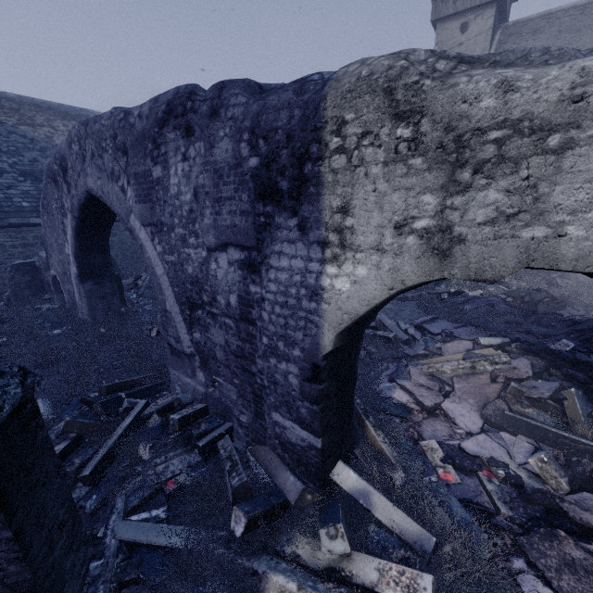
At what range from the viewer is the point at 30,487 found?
2.17 metres

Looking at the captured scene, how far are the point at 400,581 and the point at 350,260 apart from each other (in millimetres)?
2548

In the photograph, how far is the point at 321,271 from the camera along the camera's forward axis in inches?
99.6

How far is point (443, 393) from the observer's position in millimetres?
5328

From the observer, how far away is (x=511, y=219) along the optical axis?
5.26 ft

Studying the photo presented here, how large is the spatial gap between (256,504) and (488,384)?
4311mm

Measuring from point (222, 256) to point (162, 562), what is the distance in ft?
10.2

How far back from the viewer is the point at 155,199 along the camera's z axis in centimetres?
405

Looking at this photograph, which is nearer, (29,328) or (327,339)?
(327,339)

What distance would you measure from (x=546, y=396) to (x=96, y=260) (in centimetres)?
993

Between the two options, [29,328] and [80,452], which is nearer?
[80,452]

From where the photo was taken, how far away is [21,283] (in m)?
10.2

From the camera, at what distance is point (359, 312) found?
238 centimetres

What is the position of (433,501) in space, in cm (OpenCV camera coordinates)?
(146, 220, 318)

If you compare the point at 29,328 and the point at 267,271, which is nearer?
the point at 267,271

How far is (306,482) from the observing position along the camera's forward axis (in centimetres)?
329

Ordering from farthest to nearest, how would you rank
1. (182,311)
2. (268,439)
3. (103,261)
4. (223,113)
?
(103,261), (182,311), (268,439), (223,113)

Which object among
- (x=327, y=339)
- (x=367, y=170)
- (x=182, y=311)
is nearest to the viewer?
(x=367, y=170)

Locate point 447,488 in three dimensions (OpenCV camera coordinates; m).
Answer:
(1.82, 2.30, 3.55)

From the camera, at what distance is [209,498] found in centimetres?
343

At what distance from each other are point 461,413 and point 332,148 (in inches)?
181

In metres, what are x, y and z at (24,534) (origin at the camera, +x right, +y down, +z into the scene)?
(-1.90, 1.66, 2.07)

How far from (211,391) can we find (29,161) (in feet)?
52.8
